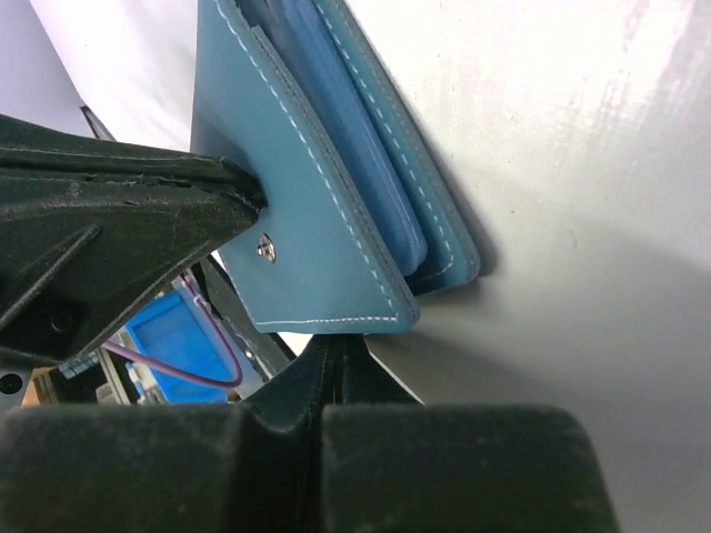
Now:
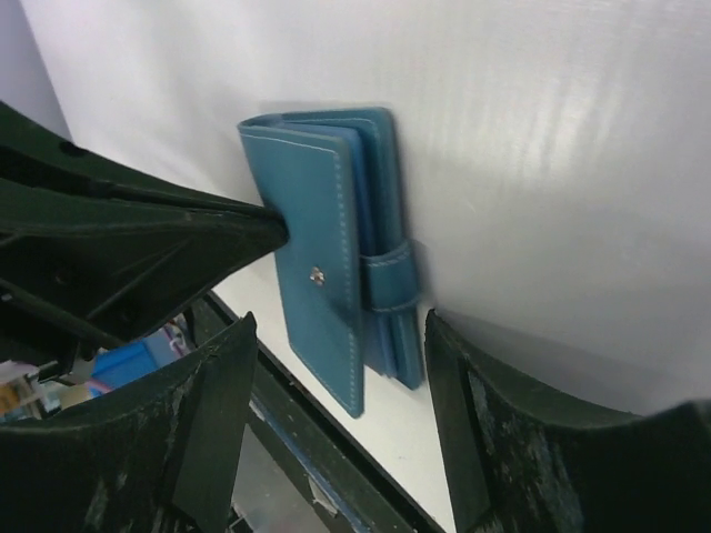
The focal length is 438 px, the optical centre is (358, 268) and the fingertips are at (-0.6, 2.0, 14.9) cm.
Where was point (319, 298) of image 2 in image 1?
[272, 281]
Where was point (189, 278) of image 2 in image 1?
[126, 276]
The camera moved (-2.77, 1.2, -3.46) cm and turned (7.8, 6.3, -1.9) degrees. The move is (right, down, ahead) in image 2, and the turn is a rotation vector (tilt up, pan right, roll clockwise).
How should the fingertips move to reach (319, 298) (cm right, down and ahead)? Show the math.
Match in image 1: (272, 281)
Lens distortion: small
Corrected for the turn = (272, 281) rotated by (-7.8, -6.3, 1.9) degrees = (218, 339)
Disparity in x = 218 - 319 = -101 px
Pixels from centre = 218 - 358 = -140 px
Depth = (focal length × move right - pixels from centre × move ahead) / disparity = (438 × (-2.77) - (-140) × (-3.46)) / (-101) = (-1213.26 - 484.4) / (-101) = -1697.66 / (-101) = 16.8 cm
Right of the camera = (x - centre x) × depth / focal length = (319 - 358) × 16.8 / 438 = -1.5 cm
Down from the camera = (y - centre y) × depth / focal length = (298 - 268) × 16.8 / 438 = 1.2 cm
From the fingertips = (right, down, depth) - fingertips = (-1.5, 1.2, 16.8) - (-0.6, 2.0, 14.9) = (-0.9, -0.8, 1.9) cm
Would the fingertips close on that exact spot? no
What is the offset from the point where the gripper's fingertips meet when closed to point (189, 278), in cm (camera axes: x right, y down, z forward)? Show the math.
Match in image 1: (126, 276)
Lens distortion: small
Corrected for the turn = (126, 276) rotated by (-7.8, -6.3, 1.9) degrees = (56, 330)
Disparity in x = 56 - 189 = -133 px
Pixels from centre = 56 - 358 = -302 px
Depth = (focal length × move right - pixels from centre × move ahead) / disparity = (438 × (-2.77) - (-302) × (-3.46)) / (-133) = (-1213.26 - 1044.92) / (-133) = -2258.18 / (-133) = 17.0 cm
Right of the camera = (x - centre x) × depth / focal length = (189 - 358) × 17.0 / 438 = -6.6 cm
Down from the camera = (y - centre y) × depth / focal length = (278 - 268) × 17.0 / 438 = 0.4 cm
From the fingertips = (right, down, depth) - fingertips = (-6.6, 0.4, 17.0) - (-0.6, 2.0, 14.9) = (-6.0, -1.6, 2.1) cm
Would the fingertips close on that exact spot? no
